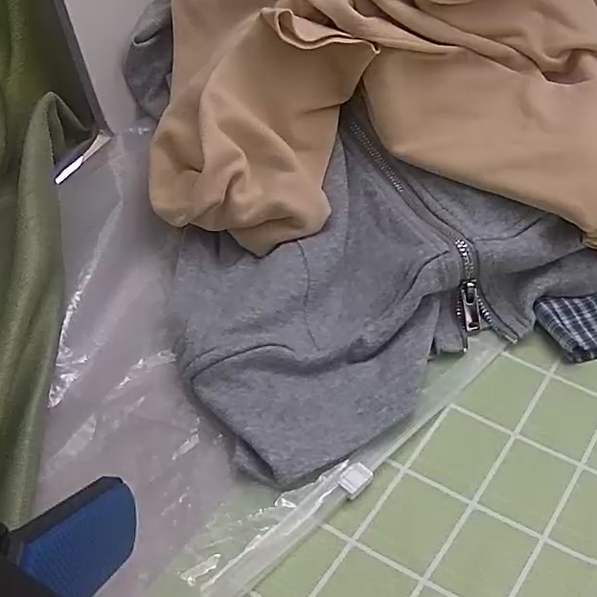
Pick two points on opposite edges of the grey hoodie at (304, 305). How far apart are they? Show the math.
Physical span ~ 20.3 cm
Edge pixels: (187, 379), (486, 193)
Span in the image = sqrt((486 - 187)**2 + (379 - 193)**2) = 352 px
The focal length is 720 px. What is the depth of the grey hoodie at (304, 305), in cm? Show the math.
Distance = focal length * physical span / span in the image = 720 * 20.3 / 352 = 41.5 cm
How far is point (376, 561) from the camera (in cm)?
31.5
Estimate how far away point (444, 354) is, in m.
0.398
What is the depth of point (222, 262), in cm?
43.4
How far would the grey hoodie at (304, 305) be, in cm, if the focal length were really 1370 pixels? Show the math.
Distance = focal length * physical span / span in the image = 1370 * 20.3 / 352 = 79.0 cm
